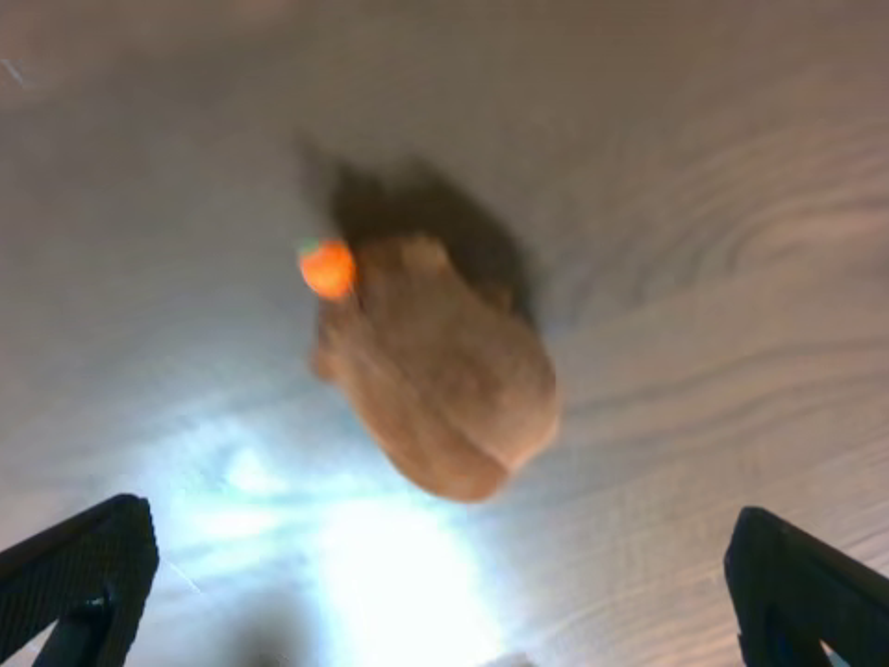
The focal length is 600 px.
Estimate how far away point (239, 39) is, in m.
0.253
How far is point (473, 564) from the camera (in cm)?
33.1
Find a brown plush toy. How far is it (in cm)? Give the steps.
Pixel: (430, 354)
Edge pixels: (333, 241), (523, 463)
Span in the image = sqrt((523 - 333)**2 + (463 - 241)**2) = 292 px
True span ~ 11.4 cm
Distance = focal length * true span / span in the image = 600 * 11.4 / 292 = 23.4 cm
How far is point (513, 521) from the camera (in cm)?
32.7
